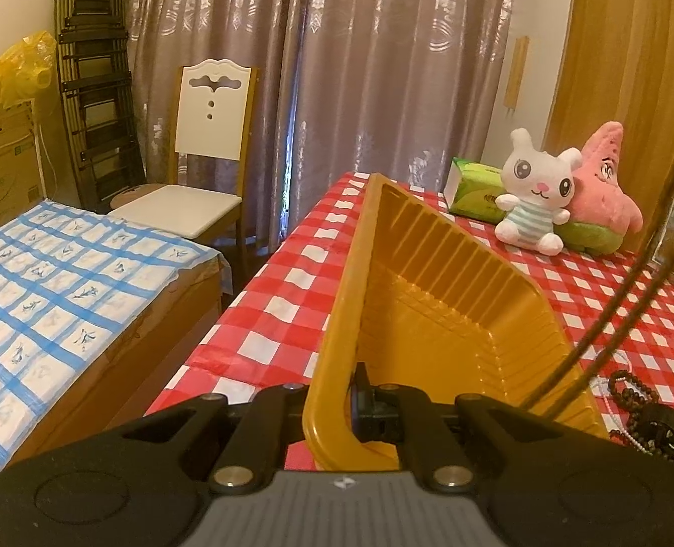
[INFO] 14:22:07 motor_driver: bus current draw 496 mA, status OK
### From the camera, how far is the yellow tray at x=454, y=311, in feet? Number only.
1.2

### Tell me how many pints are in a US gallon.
There are 8 pints in a US gallon.

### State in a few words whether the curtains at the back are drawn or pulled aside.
Drawn, nearly closed

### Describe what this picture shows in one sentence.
A black gripper is at the edge of a yellow ribbed plastic container over a red-and-white checked tablecloth, with plush toys, a white chair and curtains in the background.

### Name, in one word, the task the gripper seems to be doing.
Gripping

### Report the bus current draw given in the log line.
496 mA

